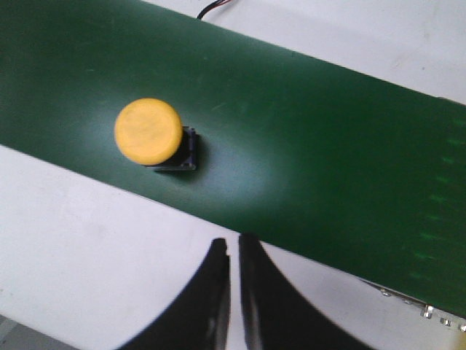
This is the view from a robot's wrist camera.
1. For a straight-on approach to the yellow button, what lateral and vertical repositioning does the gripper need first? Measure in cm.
Left by 4.6 cm, up by 2.6 cm
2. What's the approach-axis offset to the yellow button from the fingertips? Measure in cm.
8.3 cm
